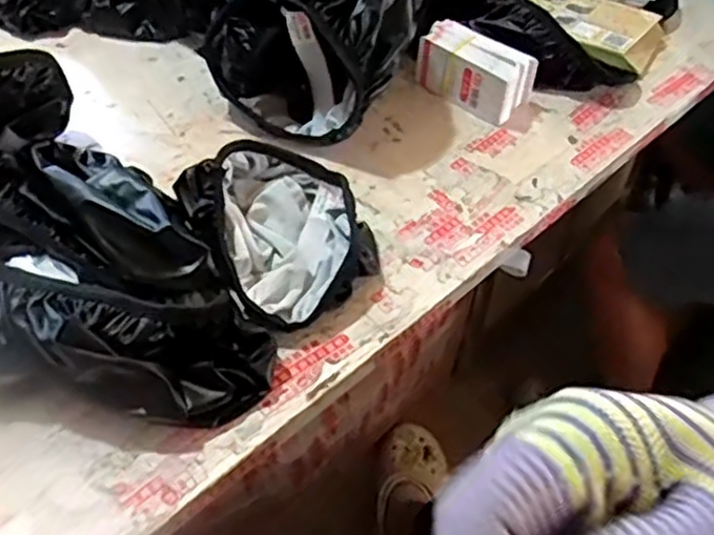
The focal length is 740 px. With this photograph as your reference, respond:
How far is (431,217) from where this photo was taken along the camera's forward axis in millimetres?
627

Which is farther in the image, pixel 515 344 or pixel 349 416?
pixel 515 344

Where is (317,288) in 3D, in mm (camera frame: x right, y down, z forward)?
(-29, 14, 550)

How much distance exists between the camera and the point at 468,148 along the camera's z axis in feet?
2.264

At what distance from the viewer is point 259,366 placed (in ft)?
1.634

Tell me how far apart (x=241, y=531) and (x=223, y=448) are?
24.53 inches

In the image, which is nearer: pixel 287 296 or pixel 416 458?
pixel 287 296

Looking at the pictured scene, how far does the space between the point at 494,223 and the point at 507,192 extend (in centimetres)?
4.1

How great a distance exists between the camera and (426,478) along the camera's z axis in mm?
1254

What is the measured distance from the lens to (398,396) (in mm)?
1188

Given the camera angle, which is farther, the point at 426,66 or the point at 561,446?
the point at 426,66

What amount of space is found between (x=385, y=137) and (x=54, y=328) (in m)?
0.361

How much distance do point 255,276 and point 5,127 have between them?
0.730 feet

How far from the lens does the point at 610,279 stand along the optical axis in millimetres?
1136

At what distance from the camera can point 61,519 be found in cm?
44.5

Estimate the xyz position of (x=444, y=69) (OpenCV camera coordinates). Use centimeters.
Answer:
(8.7, -19.9, 72.2)

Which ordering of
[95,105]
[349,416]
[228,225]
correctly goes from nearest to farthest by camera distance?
1. [228,225]
2. [95,105]
3. [349,416]

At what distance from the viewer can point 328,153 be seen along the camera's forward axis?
67.2 centimetres

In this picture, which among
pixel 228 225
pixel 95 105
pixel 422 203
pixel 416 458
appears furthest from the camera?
pixel 416 458

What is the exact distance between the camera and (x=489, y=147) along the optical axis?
0.693 meters

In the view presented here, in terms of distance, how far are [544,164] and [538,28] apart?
0.153m

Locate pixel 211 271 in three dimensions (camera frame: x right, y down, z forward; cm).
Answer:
(-10.1, 0.1, 51.8)

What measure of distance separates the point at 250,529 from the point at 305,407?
24.30 inches
